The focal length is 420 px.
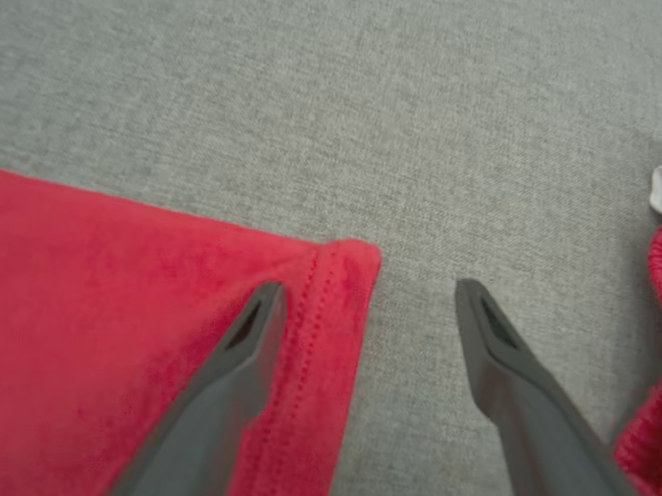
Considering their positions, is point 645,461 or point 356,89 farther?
point 356,89

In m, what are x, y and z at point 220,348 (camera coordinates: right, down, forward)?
(-0.022, 0.020, 0.085)

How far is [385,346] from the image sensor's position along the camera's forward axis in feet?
0.378

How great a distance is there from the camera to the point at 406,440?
0.109 m

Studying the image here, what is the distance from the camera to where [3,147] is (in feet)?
0.370

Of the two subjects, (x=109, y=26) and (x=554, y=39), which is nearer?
(x=109, y=26)

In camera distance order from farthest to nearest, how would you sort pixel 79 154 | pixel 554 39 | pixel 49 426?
1. pixel 554 39
2. pixel 79 154
3. pixel 49 426

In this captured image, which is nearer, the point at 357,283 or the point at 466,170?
the point at 357,283

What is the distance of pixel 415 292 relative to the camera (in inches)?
4.78

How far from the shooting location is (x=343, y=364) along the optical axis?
108mm

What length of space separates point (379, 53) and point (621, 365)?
12.9 centimetres

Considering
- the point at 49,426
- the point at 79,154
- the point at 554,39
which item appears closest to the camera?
the point at 49,426

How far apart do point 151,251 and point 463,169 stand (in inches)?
3.82

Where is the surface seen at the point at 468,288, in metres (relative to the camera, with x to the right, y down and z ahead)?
(0.032, 0.010, 0.098)

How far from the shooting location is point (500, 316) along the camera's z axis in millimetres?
90

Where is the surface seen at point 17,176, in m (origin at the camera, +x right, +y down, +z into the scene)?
(-0.080, -0.018, 0.110)

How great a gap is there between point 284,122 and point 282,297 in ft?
0.187

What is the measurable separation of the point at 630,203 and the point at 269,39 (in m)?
0.139

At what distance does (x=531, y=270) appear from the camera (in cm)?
13.1

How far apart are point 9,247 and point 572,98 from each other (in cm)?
18.8

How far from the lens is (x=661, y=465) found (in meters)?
0.104

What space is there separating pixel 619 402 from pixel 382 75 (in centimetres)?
12.8

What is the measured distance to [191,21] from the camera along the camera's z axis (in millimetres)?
136
